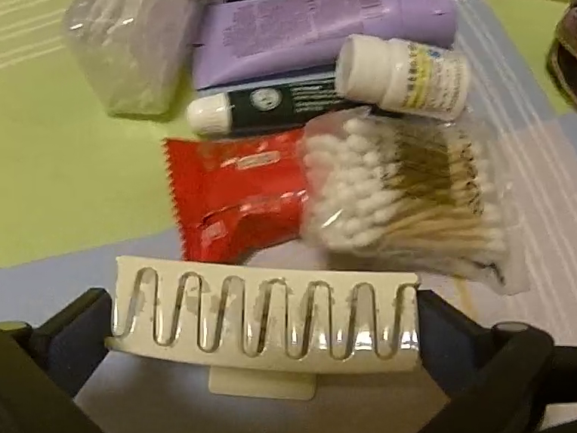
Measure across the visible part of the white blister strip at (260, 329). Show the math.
True size ≈ 7.3 cm
Edges: (113, 321), (417, 339)
Size in the image = √((417 - 113)² + (339 - 321)²) = 305 px
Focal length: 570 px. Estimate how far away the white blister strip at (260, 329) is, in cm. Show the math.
Distance from the camera = focal length × true size / size in the image = 570 × 7.3 / 305 = 13.6 cm
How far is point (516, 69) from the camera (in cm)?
23.6
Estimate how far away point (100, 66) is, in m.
0.19
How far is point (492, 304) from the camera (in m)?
0.19
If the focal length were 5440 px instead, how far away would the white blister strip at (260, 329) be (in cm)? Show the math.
Distance from the camera = focal length × true size / size in the image = 5440 × 7.3 / 305 = 130.2 cm
